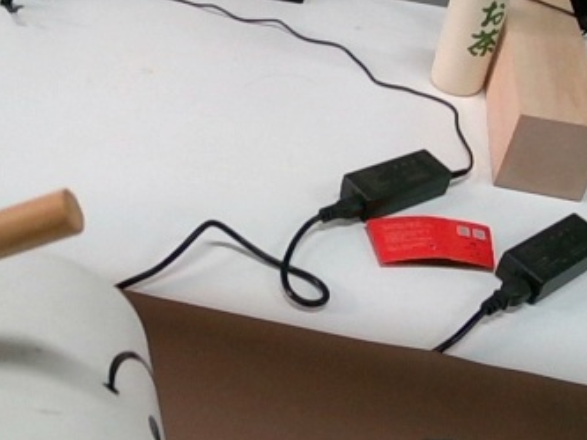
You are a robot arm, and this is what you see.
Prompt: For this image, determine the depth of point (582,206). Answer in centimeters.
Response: 72.2 cm

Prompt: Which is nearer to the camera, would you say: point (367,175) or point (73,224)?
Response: Point (73,224)

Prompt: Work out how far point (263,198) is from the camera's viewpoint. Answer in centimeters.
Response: 67.3 cm

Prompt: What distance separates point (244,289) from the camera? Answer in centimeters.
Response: 58.2 cm

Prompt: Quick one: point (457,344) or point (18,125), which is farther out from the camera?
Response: Point (18,125)

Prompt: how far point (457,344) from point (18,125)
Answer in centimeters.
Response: 49.8 cm

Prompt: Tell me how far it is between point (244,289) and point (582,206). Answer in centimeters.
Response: 37.8 cm

